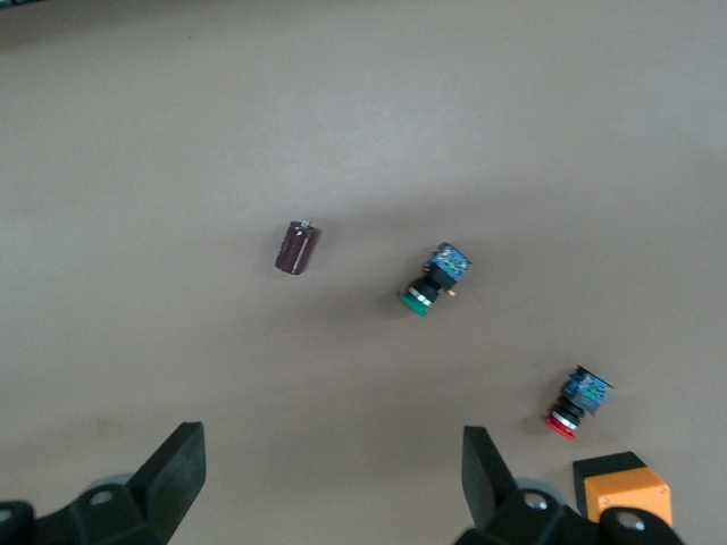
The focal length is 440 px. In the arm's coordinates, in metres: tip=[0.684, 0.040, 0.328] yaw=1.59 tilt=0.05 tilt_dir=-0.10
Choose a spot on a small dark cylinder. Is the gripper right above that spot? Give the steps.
Small dark cylinder: pixel (298, 248)
Where the gripper would land: (355, 279)
Gap right in the image ≈ -0.058 m
Gap up in the image ≈ 0.038 m
Image right, in the arm's axes = (cos(yaw), sin(yaw)) = (cos(1.59), sin(1.59)) = (-0.019, 1.000)
Image up, in the arm's axes = (-sin(yaw), cos(yaw)) = (-1.000, -0.019)
Move = gap right · image right + gap up · image up = -0.058 · (-0.019, 1.000) + 0.038 · (-1.000, -0.019) = (-0.037, -0.059) m
New position = tip + move = (0.684, 0.040) + (-0.037, -0.059) = (0.647, -0.019) m
Length of the move = √((-0.037)² + (-0.059)²) = 0.070 m
Lined up (within 0.02 m)? 0.070 ≥ 0.02, so no
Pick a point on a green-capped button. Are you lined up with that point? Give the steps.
Green-capped button: pixel (434, 283)
Where the gripper would land: (355, 279)
Gap right in the image ≈ 0.084 m
Gap up in the image ≈ -0.002 m
Image right, in the arm's axes = (cos(yaw), sin(yaw)) = (cos(1.59), sin(1.59)) = (-0.019, 1.000)
Image up, in the arm's axes = (-sin(yaw), cos(yaw)) = (-1.000, -0.019)
Move = gap right · image right + gap up · image up = 0.084 · (-0.019, 1.000) + (-0.002) · (-1.000, -0.019) = (0.000, 0.084) m
New position = tip + move = (0.684, 0.040) + (0.000, 0.084) = (0.684, 0.124) m
Length of the move = √(0.000² + 0.084²) = 0.084 m
Lined up (within 0.02 m)? 0.084 ≥ 0.02, so no
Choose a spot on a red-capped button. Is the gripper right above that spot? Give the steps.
Red-capped button: pixel (577, 400)
Where the gripper would land: (355, 279)
Gap right in the image ≈ 0.247 m
Gap up in the image ≈ -0.138 m
Image right, in the arm's axes = (cos(yaw), sin(yaw)) = (cos(1.59), sin(1.59)) = (-0.019, 1.000)
Image up, in the arm's axes = (-sin(yaw), cos(yaw)) = (-1.000, -0.019)
Move = gap right · image right + gap up · image up = 0.247 · (-0.019, 1.000) + (-0.138) · (-1.000, -0.019) = (0.133, 0.250) m
New position = tip + move = (0.684, 0.040) + (0.133, 0.250) = (0.817, 0.290) m
Length of the move = √(0.133² + 0.250²) = 0.283 m
Lined up (within 0.02 m)? 0.283 ≥ 0.02, so no
